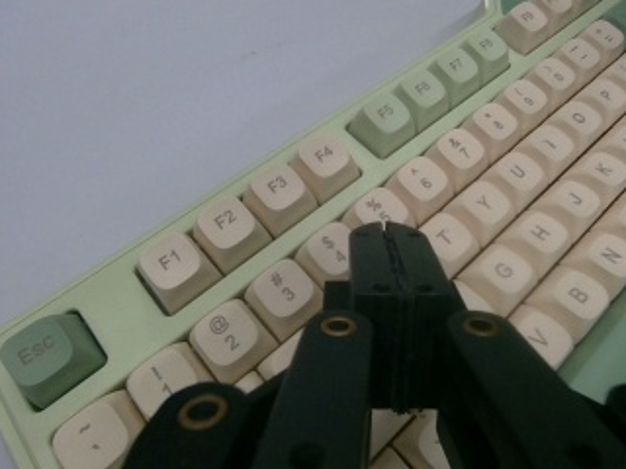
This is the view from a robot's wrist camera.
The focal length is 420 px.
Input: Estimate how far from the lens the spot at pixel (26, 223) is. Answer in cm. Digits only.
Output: 17.0
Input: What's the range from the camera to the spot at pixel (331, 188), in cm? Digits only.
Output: 13.2
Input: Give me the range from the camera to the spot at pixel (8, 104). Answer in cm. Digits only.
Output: 20.7
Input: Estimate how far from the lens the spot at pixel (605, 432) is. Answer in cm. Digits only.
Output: 4.6
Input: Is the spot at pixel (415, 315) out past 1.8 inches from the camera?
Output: Yes
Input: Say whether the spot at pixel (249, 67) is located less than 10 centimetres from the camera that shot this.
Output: No
